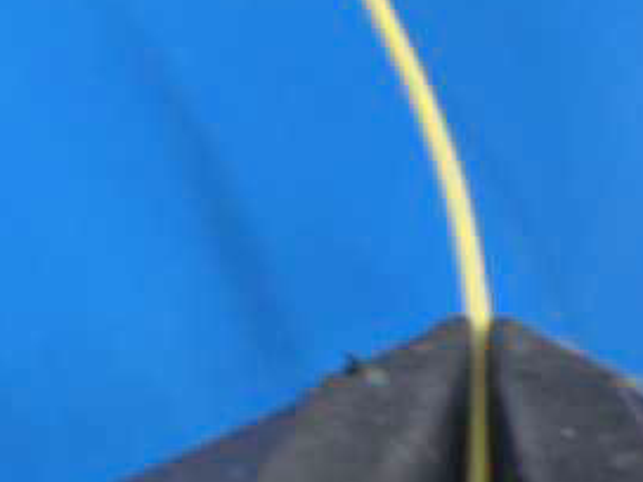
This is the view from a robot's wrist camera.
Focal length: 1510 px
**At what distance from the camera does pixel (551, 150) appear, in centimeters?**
22.3 centimeters

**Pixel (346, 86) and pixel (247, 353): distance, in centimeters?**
4.2 centimeters

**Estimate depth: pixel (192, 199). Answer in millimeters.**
200 millimeters

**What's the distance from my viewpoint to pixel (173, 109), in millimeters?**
206 millimeters

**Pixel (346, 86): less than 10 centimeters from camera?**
No

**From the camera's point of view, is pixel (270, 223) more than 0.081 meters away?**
Yes

